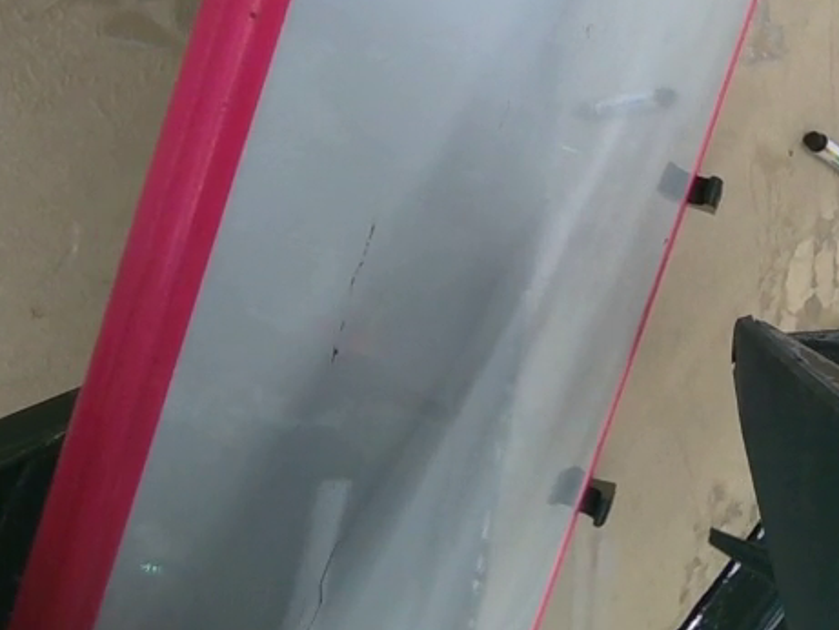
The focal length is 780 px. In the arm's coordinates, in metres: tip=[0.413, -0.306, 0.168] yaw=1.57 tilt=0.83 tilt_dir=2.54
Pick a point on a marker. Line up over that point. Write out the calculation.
Marker: at (816, 142)
Going straight down, the gripper lands at: (280, 204)
Gap right in the image ≈ 0.285 m
Gap up in the image ≈ 0.007 m
Image right, in the arm's axes = (cos(yaw), sin(yaw)) = (cos(1.57), sin(1.57)) = (0.001, 1.000)
Image up, in the arm's axes = (-sin(yaw), cos(yaw)) = (-1.000, 0.001)
Move = gap right × image right + gap up × image up = 0.285 × (0.001, 1.000) + 0.007 × (-1.000, 0.001) = (-0.007, 0.285) m
New position = tip + move = (0.413, -0.306) + (-0.007, 0.285) = (0.406, -0.021) m
Distance to move = √((-0.007)² + 0.285²) = 0.285 m
Already lined up (within 0.02 m)? 0.285 ≥ 0.02, so no
